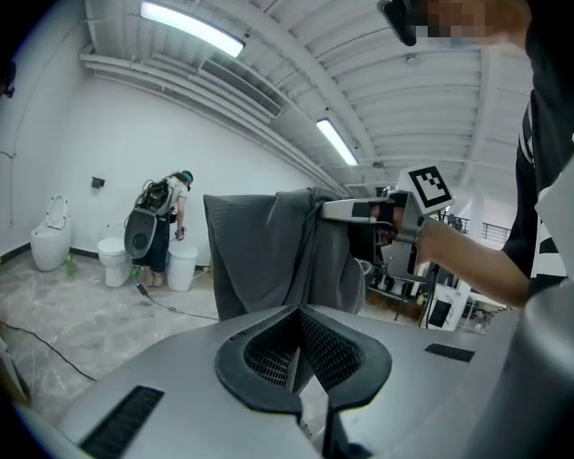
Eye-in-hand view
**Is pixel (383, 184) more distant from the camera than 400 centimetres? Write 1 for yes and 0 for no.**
0

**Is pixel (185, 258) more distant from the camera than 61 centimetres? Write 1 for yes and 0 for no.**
1

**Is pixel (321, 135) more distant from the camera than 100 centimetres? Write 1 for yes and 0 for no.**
1

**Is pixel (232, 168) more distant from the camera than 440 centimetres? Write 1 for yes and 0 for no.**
0

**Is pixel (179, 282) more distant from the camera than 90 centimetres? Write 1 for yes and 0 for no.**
1

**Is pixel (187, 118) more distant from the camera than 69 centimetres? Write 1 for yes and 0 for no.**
1

